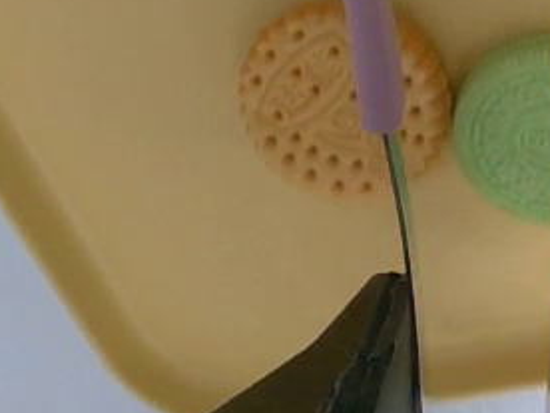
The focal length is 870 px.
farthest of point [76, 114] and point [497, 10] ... point [76, 114]
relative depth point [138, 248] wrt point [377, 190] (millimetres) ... 50
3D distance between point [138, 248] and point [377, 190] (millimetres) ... 80
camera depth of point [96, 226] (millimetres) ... 258
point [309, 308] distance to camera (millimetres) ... 246
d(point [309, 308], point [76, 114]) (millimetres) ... 79
